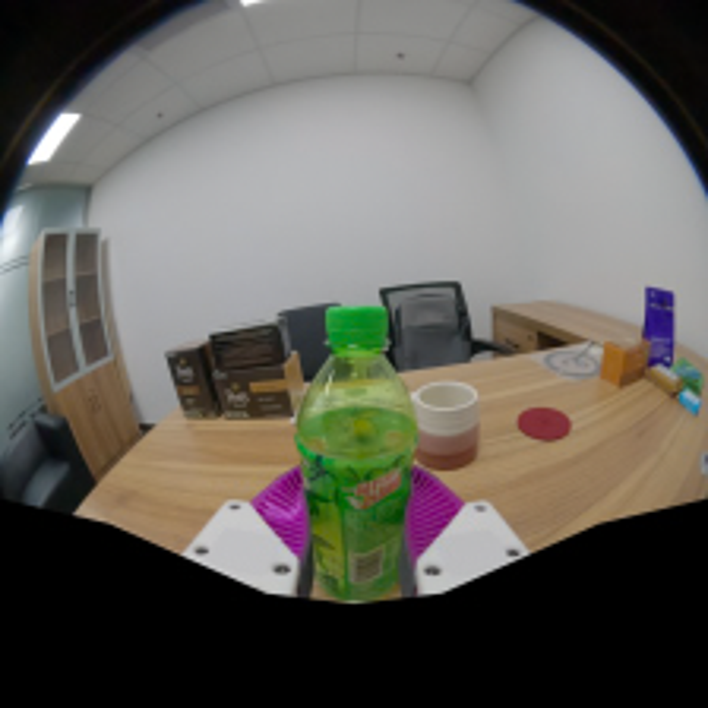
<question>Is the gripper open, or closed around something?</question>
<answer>The gripper appears to be closed around a bottle.</answer>
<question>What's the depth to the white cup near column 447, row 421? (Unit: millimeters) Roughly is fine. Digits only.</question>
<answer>273</answer>
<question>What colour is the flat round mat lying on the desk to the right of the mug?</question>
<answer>Dark red</answer>
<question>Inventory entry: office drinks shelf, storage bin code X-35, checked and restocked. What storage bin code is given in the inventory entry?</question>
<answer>X-35</answer>
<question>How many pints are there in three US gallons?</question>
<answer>There are 24 US pints in three US gallons.</answer>
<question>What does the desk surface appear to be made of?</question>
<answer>It appears to be made of light-coloured wood or a wood-effect laminate.</answer>
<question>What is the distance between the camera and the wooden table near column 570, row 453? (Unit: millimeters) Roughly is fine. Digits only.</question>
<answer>243</answer>
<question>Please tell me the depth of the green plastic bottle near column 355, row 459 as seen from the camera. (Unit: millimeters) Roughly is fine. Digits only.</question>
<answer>93</answer>
